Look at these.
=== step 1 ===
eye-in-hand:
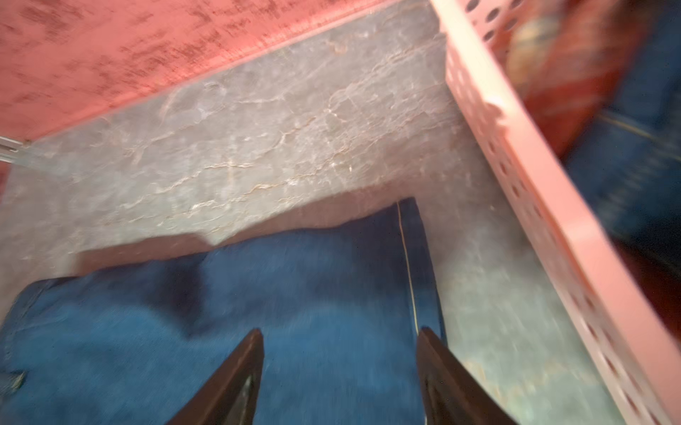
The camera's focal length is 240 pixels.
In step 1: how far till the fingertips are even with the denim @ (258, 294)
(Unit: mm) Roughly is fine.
75 millimetres
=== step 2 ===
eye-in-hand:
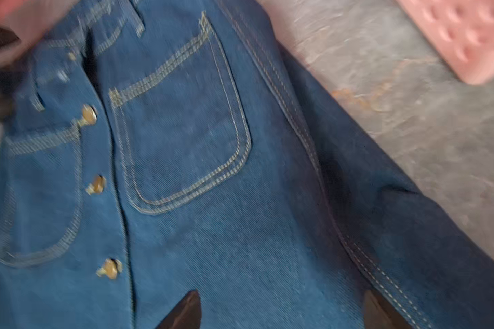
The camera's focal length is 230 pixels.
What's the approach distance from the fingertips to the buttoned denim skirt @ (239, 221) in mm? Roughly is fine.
61 millimetres
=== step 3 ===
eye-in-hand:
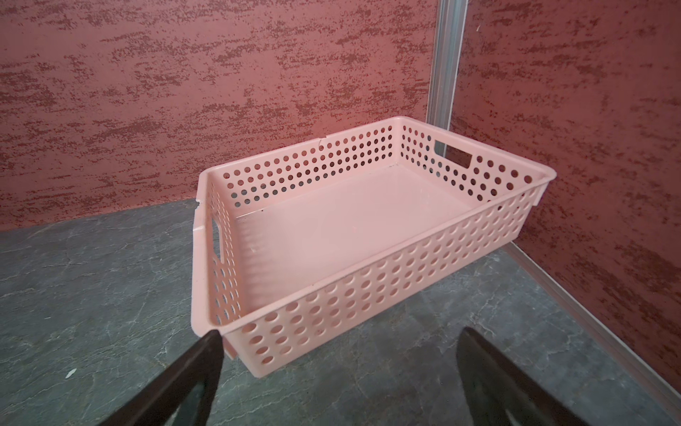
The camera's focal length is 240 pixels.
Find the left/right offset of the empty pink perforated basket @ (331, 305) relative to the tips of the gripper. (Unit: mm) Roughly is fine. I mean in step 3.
left by 2 millimetres
